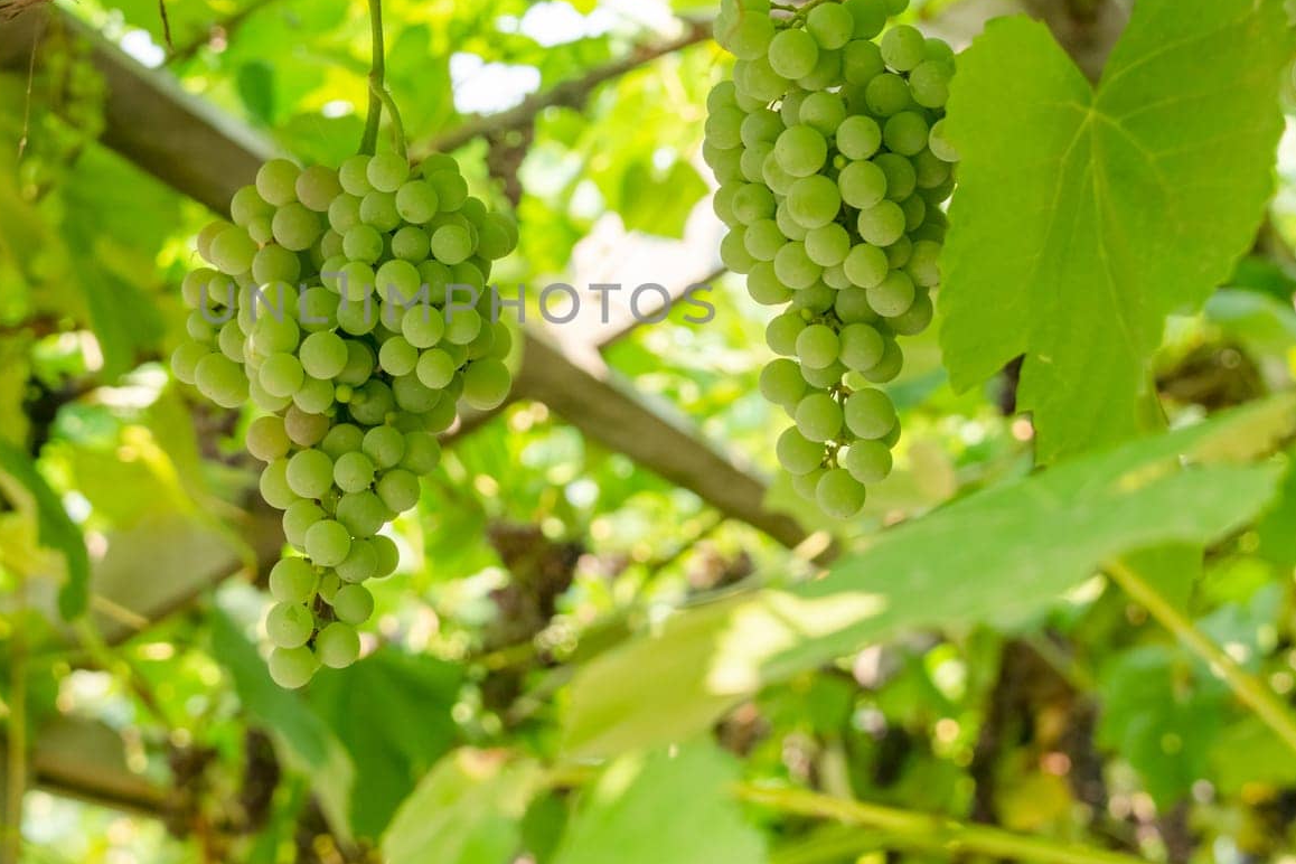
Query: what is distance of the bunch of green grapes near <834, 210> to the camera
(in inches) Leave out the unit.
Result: 27.1
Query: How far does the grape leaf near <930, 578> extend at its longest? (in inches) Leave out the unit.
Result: 7.7
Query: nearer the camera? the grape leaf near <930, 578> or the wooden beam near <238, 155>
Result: grape leaf
